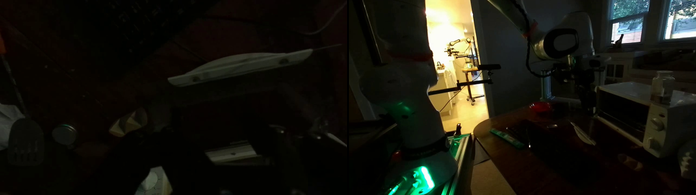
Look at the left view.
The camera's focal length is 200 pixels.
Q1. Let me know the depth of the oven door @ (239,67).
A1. ~29.2 cm

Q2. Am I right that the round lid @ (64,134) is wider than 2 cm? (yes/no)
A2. yes

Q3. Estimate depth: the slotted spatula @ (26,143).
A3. ~36.5 cm

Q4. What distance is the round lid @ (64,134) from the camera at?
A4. ~36.1 cm

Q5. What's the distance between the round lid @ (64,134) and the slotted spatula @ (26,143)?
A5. ~7.4 cm

